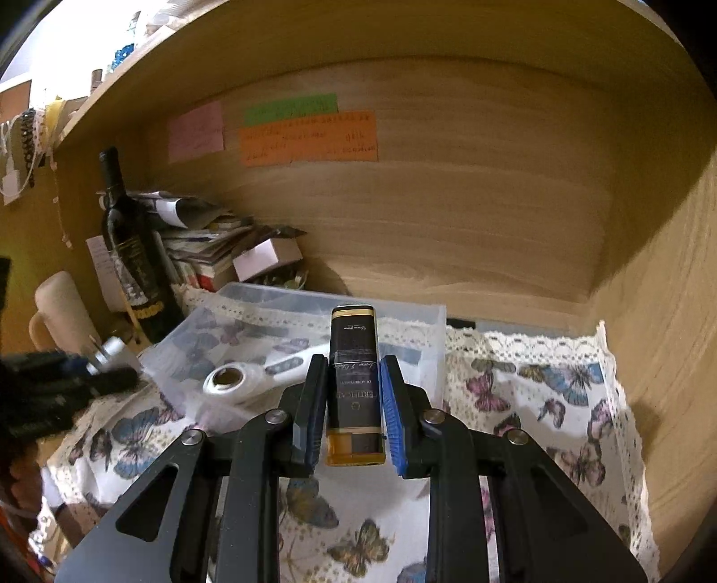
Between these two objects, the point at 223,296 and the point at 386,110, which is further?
the point at 223,296

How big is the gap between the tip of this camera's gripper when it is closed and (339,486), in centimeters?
12.2

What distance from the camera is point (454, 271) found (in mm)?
348

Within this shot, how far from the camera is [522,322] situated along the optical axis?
0.344 metres

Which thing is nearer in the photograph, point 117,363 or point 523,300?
point 117,363

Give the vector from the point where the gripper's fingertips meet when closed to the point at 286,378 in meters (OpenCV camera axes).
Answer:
(-0.065, 0.042, 0.126)

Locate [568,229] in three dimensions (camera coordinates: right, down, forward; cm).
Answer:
(27.2, -8.5, 26.0)

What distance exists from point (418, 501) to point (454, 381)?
13.3 centimetres

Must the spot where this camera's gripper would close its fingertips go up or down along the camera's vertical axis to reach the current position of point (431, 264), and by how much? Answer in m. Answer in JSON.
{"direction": "up", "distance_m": 0.080}

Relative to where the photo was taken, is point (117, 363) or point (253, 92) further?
point (253, 92)

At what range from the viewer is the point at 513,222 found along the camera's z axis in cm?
28.7

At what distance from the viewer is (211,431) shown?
215 mm

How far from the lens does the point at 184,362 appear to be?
0.272 m

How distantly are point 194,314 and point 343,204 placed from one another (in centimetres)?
22.8

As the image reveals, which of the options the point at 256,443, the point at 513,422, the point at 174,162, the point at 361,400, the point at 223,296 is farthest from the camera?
the point at 174,162

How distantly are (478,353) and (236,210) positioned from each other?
40.4 centimetres

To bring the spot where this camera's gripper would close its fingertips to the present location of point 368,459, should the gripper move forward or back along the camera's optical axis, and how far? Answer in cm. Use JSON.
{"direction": "back", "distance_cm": 3.7}

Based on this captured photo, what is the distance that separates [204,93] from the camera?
0.285 metres

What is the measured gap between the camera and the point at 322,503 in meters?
0.168

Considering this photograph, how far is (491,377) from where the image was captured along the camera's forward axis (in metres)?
0.260

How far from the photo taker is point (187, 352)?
0.269 metres

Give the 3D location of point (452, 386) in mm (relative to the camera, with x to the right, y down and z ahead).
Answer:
(102, 91, 259)

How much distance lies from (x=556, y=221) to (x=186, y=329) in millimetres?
447

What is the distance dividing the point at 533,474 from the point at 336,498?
6.79 inches

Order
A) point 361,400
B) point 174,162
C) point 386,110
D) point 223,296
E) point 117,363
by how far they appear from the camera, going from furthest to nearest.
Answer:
1. point 174,162
2. point 223,296
3. point 386,110
4. point 117,363
5. point 361,400

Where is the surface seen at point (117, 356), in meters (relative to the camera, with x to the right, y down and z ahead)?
(-0.165, 0.041, 0.139)
